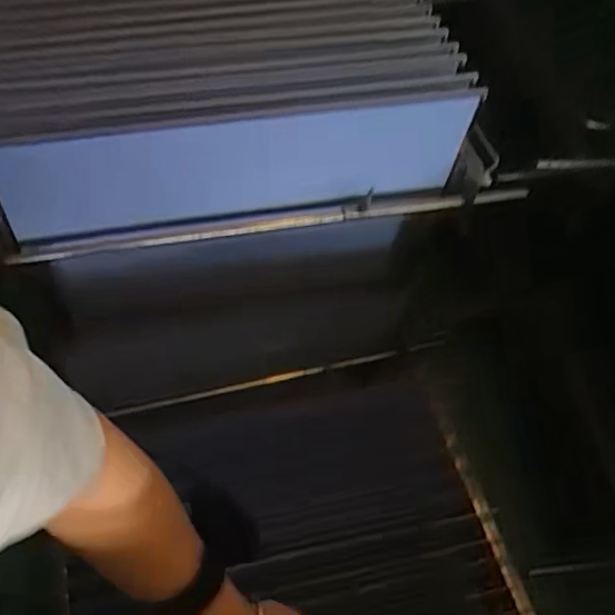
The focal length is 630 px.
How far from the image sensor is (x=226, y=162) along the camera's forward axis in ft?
2.175

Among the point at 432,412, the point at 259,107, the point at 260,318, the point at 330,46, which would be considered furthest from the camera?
the point at 260,318

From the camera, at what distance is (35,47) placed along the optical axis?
0.648 meters

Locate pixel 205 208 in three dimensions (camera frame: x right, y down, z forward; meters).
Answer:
(-0.117, -0.113, 0.709)

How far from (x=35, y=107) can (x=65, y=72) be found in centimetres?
5.2

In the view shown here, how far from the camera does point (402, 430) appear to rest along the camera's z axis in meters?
0.802

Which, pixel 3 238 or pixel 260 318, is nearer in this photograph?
pixel 3 238

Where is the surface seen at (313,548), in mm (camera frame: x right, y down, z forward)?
(5, 271, 719)

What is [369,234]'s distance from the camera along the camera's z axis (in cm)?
79.6

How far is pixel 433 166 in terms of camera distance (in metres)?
0.742

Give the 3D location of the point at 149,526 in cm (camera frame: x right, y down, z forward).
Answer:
(-10.7, 14.8, 42.1)

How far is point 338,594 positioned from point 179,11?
67.6 cm

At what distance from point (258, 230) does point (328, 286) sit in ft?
0.701

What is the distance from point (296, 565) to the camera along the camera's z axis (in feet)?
2.316

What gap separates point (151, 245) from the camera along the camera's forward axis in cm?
68.3

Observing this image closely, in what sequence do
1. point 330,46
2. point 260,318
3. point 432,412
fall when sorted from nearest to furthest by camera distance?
1. point 330,46
2. point 432,412
3. point 260,318

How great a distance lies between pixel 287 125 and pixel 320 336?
1.313ft

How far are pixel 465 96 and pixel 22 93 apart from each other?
463 mm

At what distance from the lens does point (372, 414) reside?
811 mm

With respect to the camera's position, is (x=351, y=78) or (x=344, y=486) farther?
(x=344, y=486)

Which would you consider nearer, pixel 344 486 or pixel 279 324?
pixel 344 486

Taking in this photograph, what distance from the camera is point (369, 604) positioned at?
0.699 meters

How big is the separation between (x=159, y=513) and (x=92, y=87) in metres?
0.433
